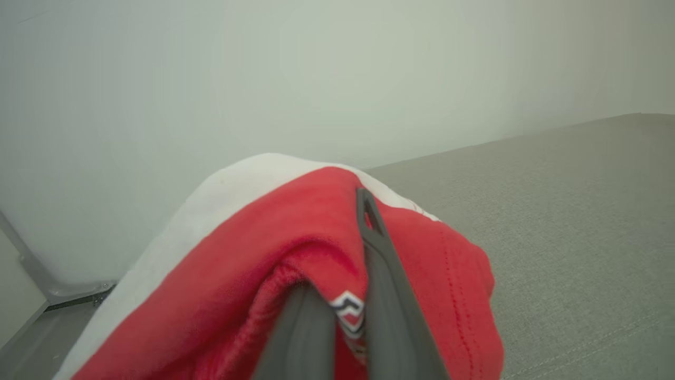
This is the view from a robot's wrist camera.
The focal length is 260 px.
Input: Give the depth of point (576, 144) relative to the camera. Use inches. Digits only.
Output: 21.3
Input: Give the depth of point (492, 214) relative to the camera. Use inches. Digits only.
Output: 15.0
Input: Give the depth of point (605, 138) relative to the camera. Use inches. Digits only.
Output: 21.5
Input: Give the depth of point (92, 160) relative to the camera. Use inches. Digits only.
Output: 28.9
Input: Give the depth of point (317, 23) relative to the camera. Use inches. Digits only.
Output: 26.4
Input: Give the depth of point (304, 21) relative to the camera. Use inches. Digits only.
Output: 26.2
